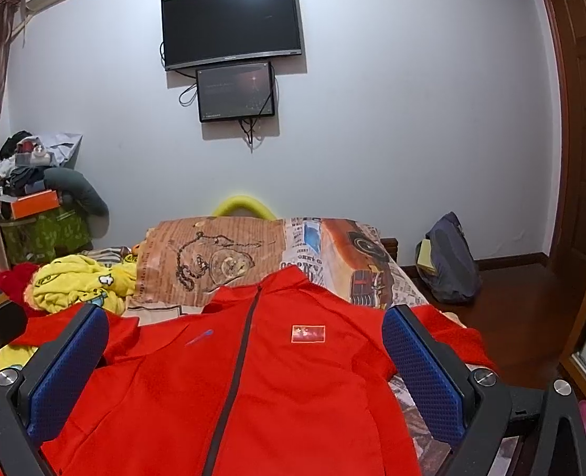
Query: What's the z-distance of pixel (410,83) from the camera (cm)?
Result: 152.1cm.
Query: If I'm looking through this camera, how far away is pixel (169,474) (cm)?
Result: 23.9cm.
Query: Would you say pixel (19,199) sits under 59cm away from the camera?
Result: No.
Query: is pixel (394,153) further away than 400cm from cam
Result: No.
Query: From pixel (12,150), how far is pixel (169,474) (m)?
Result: 2.202m.
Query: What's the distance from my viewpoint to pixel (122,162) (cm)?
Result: 164.8cm.
